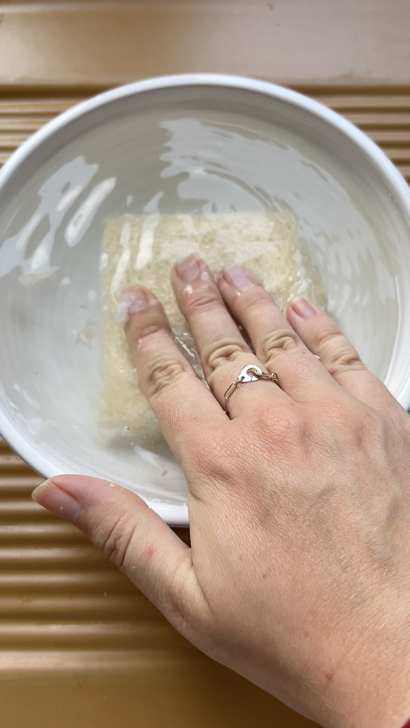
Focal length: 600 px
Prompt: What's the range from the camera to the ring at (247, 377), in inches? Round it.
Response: 8 in

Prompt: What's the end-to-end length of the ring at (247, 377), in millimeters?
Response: 20 mm

